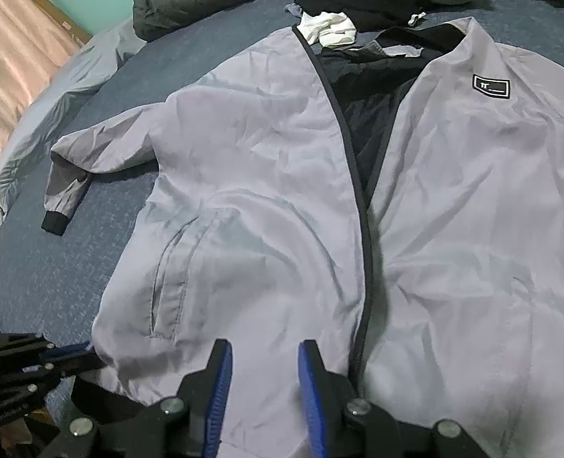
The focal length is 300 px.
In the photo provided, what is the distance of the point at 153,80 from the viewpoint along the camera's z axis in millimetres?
646

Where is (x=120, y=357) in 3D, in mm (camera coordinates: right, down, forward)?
(-124, 96, 192)

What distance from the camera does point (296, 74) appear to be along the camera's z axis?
11.93 inches

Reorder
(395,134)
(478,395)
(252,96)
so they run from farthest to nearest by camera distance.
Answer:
(252,96), (395,134), (478,395)

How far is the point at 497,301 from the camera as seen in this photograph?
0.139 meters

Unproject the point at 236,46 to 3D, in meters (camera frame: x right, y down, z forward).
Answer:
(-0.091, -0.407, 0.573)

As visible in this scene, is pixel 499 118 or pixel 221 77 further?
pixel 221 77

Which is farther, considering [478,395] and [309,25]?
[309,25]

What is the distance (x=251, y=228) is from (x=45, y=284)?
1.255 ft

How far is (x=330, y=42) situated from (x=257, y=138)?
0.872 feet

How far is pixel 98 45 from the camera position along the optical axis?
1030 millimetres

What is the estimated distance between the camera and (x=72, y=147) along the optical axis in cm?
39.1

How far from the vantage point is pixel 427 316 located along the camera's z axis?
0.537 feet

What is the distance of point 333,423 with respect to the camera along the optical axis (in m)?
0.069

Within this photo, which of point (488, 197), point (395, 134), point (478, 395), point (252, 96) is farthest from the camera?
point (252, 96)

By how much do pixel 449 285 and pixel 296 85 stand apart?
9.89 inches

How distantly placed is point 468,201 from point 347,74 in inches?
7.62

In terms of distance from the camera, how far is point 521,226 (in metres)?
0.162

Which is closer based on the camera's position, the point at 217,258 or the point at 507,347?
the point at 507,347

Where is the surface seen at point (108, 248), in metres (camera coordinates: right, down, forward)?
(-0.221, 0.019, 0.341)

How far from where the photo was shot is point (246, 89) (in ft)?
1.099

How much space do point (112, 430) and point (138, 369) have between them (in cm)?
15.9

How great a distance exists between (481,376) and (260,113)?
314mm
